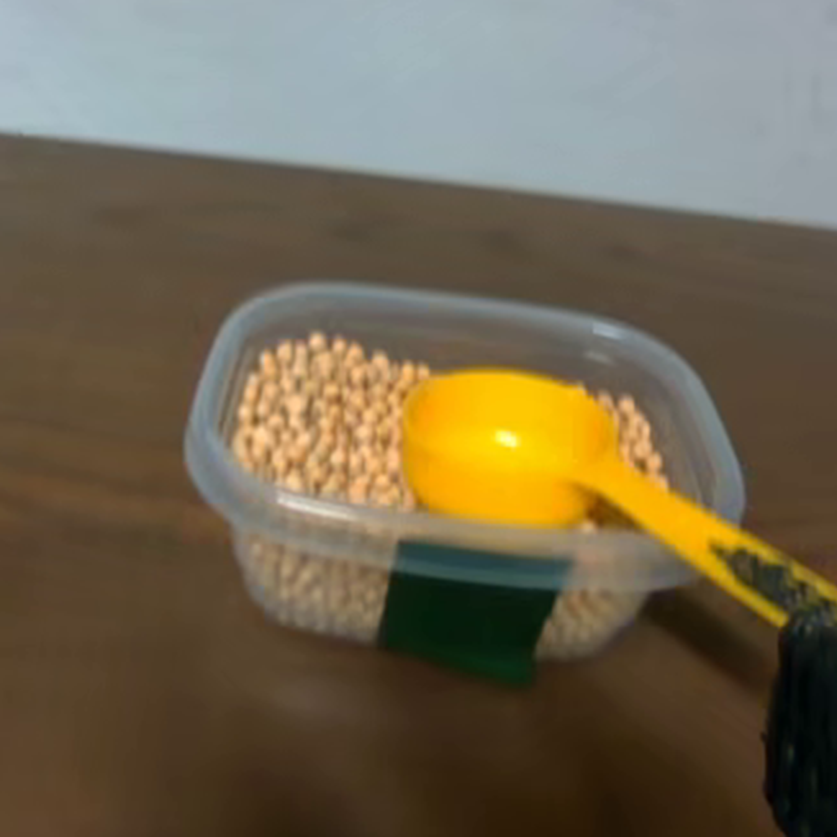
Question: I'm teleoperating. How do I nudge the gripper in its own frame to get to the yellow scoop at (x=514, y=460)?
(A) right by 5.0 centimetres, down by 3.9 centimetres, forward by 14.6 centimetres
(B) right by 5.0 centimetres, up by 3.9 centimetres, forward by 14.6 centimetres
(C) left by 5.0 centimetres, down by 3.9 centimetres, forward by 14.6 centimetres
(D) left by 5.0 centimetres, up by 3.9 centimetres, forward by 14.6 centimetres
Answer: A

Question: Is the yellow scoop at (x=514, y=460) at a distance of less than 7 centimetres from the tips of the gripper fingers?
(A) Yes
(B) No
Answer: B

